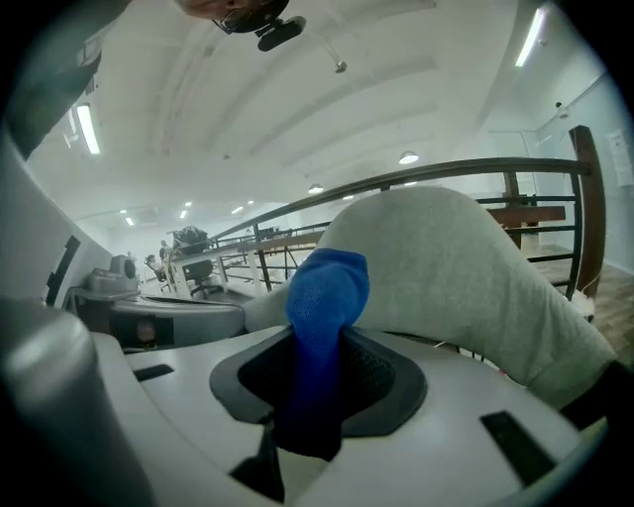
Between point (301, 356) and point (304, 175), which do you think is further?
point (304, 175)

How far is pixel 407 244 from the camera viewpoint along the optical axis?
0.22 meters

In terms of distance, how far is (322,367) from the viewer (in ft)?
0.28

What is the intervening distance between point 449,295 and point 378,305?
11.7 centimetres

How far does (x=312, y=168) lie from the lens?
16.534ft

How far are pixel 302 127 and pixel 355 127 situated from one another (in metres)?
1.40

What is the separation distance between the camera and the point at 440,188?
0.19 meters

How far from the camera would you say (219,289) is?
2481 mm

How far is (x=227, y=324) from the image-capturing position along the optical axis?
0.412 ft

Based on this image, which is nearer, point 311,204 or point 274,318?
point 274,318

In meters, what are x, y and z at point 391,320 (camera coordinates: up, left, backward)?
(-0.121, -0.135, -0.243)

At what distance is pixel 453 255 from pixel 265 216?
1.51 m

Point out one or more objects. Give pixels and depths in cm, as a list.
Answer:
- backrest (445,257): 18.1 cm
- cloth (326,291): 11.0 cm

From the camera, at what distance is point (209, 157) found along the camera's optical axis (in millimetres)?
3033

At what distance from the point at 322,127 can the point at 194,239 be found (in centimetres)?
397.7

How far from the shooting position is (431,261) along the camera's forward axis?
19.6cm

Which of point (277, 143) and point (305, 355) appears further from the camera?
point (277, 143)

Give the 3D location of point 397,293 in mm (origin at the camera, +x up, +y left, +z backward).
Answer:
(-68, -136, -232)
